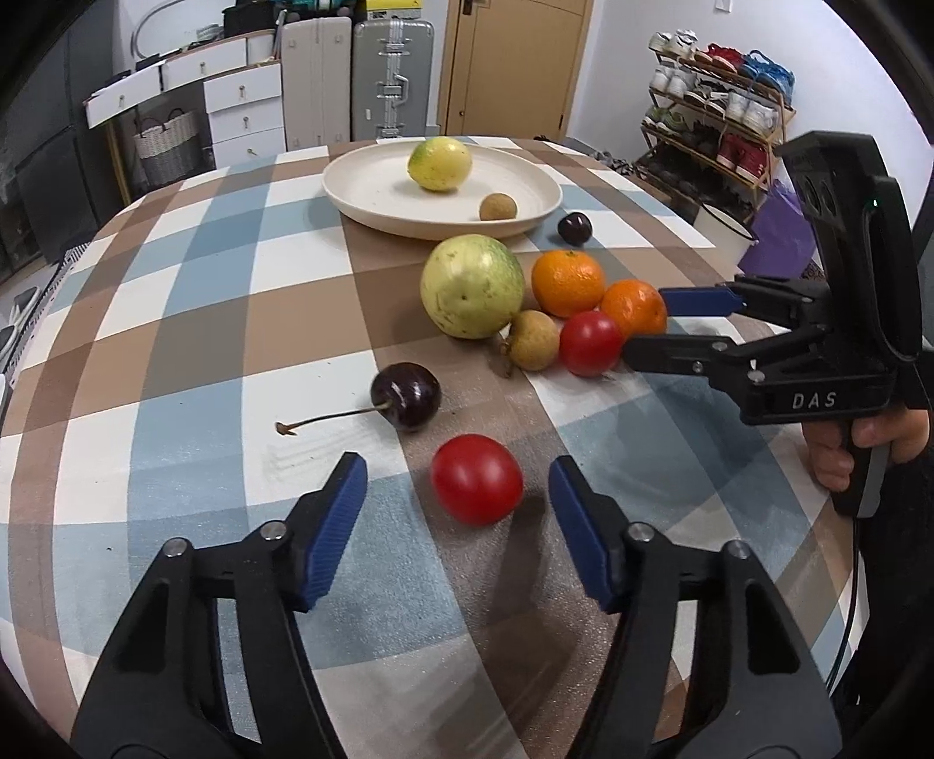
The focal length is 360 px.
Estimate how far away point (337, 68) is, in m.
1.07
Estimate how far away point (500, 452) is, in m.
0.12
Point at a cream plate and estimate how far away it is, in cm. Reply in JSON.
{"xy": [368, 183], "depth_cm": 28.7}
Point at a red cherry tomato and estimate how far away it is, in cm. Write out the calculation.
Pixel: (474, 475)
Endpoints: (439, 500), (513, 457)
Apparent size = √((513 − 439)² + (500 − 457)²) = 86 px
Real size ≈ 2.8 cm
Distance = focal length × real size ÷ apparent size = 360 × 2.8 ÷ 86 = 11.7 cm
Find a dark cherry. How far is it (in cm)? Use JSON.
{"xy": [575, 227], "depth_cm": 24.4}
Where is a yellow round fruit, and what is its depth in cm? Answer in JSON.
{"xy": [439, 162], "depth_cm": 25.6}
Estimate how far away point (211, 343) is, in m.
0.16
